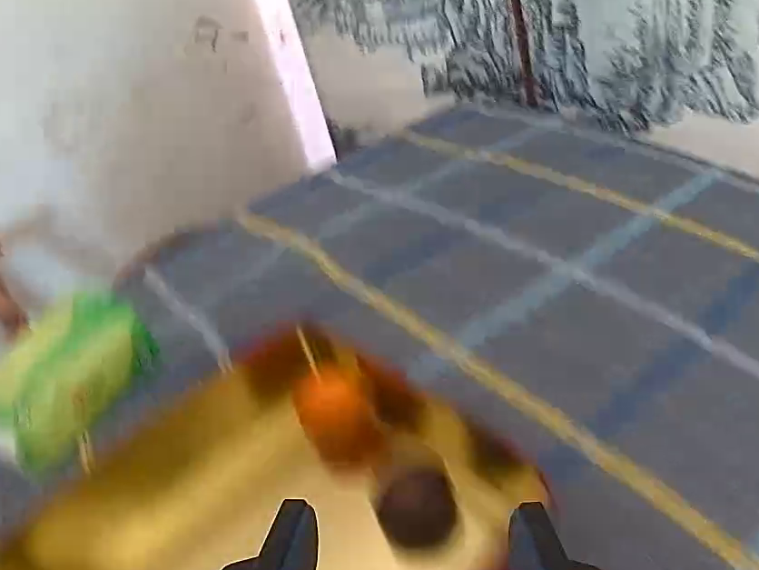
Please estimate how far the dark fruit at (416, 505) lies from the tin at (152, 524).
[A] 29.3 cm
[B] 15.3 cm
B
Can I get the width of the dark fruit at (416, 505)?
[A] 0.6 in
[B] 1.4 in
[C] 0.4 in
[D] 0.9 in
B
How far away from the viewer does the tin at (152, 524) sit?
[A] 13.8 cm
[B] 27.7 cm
B
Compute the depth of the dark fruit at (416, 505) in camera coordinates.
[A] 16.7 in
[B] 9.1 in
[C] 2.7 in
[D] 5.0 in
B
